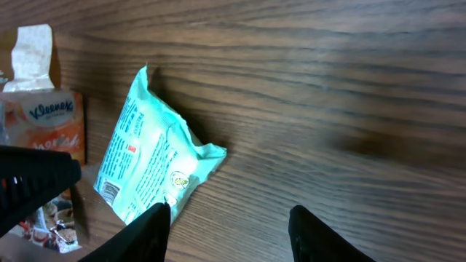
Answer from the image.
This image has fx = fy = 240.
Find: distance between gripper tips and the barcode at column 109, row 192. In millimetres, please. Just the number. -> 128
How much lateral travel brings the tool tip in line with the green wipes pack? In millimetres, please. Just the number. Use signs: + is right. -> -45
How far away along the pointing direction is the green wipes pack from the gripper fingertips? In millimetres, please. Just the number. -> 52
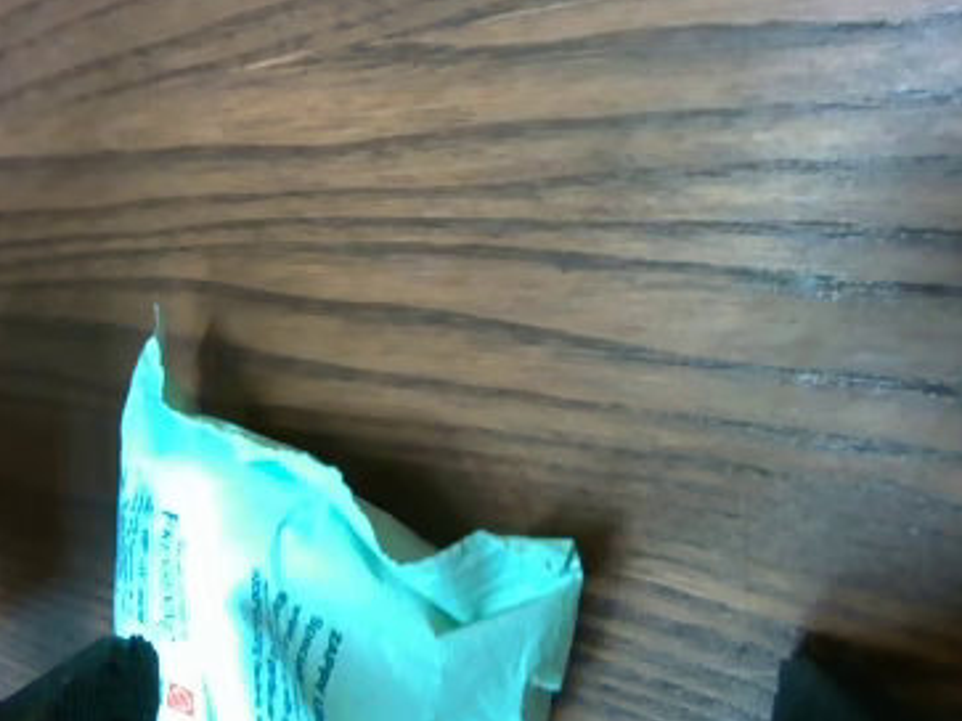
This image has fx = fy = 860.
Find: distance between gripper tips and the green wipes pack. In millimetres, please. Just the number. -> 18
